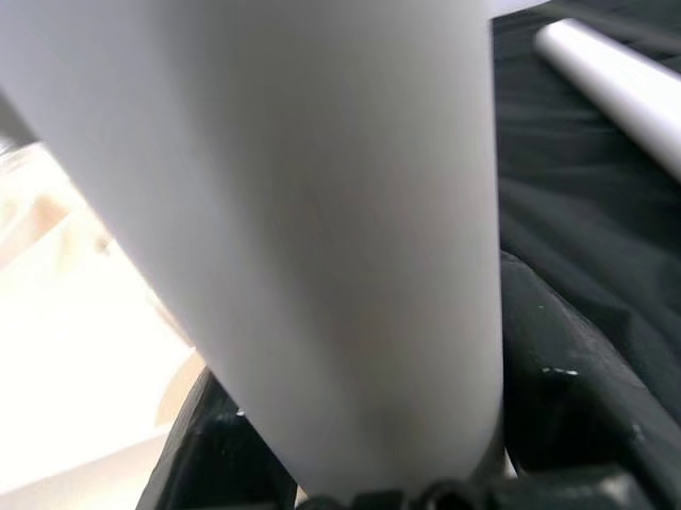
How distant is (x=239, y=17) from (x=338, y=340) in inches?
1.51

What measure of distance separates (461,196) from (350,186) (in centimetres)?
1.5

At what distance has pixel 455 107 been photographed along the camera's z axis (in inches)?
1.87

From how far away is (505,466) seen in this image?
0.225 feet

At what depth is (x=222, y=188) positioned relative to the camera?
0.05 m

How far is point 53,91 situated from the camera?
0.04 metres

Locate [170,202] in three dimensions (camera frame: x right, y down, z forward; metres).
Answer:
(-0.019, -0.005, 0.048)

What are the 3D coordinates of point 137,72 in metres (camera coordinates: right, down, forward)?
(-0.019, -0.017, 0.041)

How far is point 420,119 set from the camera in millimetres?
46

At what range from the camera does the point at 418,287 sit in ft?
0.18

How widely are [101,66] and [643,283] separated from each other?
0.678ft

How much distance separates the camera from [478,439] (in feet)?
0.20

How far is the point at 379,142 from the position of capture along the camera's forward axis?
4.5 cm

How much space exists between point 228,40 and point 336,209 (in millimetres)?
19

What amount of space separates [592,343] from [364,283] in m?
0.03

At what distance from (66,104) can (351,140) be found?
30 millimetres

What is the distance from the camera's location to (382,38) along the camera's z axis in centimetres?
4.1

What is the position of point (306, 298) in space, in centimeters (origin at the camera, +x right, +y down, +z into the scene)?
(-0.4, 0.6, 5.3)
